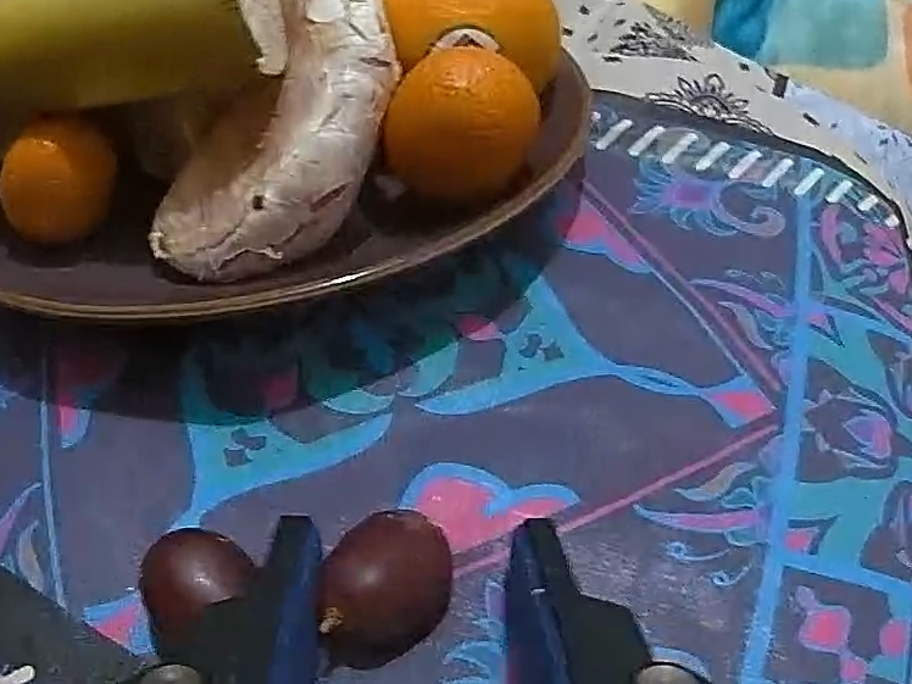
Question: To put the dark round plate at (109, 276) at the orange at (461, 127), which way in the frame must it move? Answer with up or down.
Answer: Up.

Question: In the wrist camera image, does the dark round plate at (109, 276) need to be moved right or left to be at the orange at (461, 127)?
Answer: Right.

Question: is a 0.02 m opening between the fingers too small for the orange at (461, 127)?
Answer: Yes.

